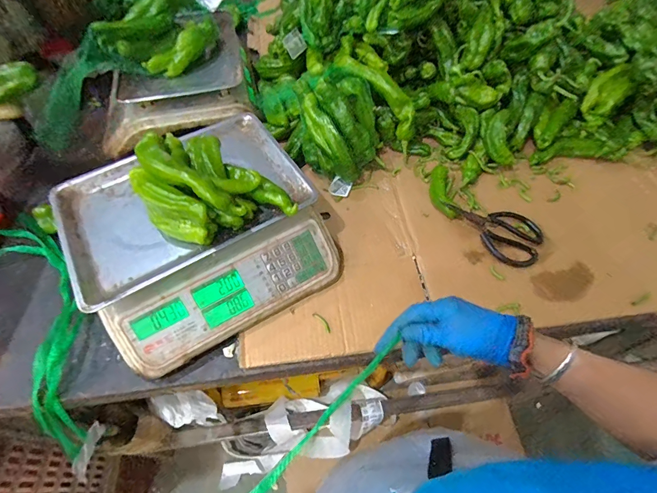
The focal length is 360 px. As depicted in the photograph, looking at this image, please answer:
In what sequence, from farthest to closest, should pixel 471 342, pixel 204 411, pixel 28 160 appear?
pixel 204 411 → pixel 28 160 → pixel 471 342

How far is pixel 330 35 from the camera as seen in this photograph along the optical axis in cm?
71.1

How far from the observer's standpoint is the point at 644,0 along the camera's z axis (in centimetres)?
108.1

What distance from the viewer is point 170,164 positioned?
0.447 m

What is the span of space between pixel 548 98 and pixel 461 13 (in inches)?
9.59

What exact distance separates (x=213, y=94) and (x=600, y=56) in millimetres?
767

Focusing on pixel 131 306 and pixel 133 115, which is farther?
pixel 133 115

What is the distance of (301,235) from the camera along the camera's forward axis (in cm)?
54.1

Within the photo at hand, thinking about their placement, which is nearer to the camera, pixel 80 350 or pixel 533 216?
pixel 80 350

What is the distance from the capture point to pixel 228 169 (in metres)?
0.513

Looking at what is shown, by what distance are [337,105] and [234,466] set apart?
1.115 metres

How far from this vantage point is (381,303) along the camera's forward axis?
0.560 m

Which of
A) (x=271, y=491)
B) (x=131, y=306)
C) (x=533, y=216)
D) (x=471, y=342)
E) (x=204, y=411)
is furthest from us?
(x=271, y=491)

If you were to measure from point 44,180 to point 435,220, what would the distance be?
0.822m

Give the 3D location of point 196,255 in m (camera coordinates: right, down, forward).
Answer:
(-0.175, 0.012, 0.475)

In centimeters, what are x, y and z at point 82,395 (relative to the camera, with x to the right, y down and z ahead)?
(-33.8, 20.4, 49.1)

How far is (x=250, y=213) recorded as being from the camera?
50.1 centimetres

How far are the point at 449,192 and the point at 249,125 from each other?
0.377m

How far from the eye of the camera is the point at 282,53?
78.5 centimetres

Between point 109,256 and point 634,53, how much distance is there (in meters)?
0.969

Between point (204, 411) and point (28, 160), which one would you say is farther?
point (204, 411)

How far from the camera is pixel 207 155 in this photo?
0.496 meters

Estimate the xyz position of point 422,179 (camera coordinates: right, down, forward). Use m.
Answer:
(0.183, -0.130, 0.699)
